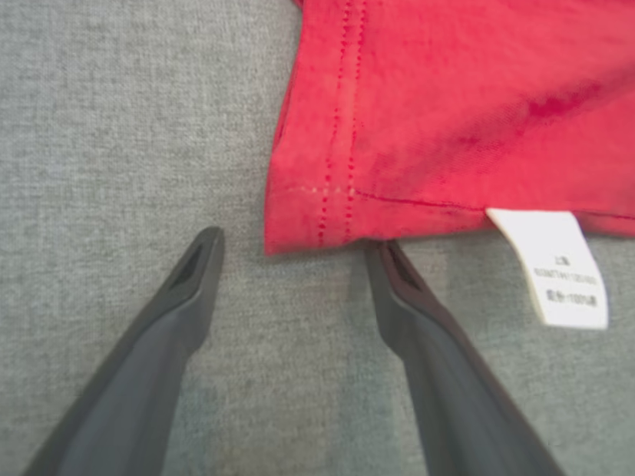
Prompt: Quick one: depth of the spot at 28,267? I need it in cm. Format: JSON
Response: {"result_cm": 7.9}

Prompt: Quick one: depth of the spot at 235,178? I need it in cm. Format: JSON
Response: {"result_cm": 9.9}

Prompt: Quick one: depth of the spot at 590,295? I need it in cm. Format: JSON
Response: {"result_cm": 9.3}

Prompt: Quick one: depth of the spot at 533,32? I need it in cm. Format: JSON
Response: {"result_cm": 12.3}

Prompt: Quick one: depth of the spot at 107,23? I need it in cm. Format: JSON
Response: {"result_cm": 9.5}

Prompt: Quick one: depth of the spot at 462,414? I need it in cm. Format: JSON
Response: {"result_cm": 6.5}

